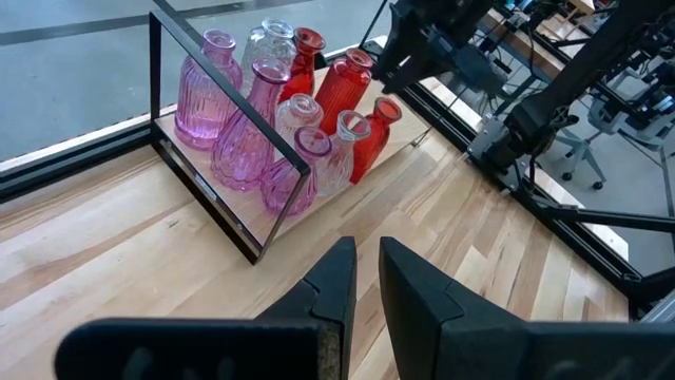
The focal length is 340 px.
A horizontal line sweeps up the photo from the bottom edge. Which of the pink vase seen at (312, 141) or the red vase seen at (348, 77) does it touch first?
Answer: The pink vase
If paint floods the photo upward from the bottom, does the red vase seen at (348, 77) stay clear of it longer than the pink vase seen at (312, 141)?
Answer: Yes
